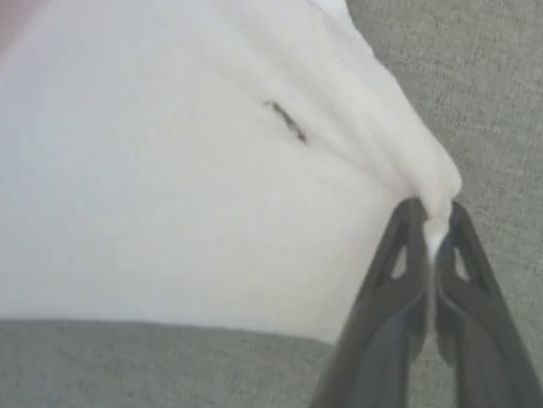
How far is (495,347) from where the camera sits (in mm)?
66

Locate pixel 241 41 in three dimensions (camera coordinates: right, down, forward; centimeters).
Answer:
(-0.8, -4.7, 15.1)

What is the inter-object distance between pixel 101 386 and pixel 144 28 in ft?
0.371

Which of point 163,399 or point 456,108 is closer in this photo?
point 456,108

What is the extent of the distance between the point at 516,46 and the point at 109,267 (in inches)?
5.59

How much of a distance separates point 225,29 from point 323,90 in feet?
0.120

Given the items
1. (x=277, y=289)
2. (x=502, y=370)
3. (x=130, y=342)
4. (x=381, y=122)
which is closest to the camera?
(x=502, y=370)

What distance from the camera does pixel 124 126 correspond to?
0.555 ft

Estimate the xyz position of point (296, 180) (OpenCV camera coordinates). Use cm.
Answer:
(0.8, -0.7, 14.9)

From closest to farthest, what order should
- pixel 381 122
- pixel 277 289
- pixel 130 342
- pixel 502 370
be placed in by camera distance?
pixel 502 370 → pixel 381 122 → pixel 277 289 → pixel 130 342

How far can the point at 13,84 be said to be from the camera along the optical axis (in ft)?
0.592

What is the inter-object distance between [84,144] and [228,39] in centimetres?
5.6

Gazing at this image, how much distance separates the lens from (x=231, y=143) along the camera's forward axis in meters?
0.157

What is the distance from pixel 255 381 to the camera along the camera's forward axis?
0.541 ft

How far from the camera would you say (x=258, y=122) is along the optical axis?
5.99 inches

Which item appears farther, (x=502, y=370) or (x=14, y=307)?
(x=14, y=307)

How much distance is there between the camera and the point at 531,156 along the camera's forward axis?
5.46 inches

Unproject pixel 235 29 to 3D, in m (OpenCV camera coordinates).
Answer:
(-0.010, -0.051, 0.151)

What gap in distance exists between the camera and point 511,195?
14.0 cm

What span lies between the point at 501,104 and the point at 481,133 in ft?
0.036

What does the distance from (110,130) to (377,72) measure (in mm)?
85

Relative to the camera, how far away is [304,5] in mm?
142
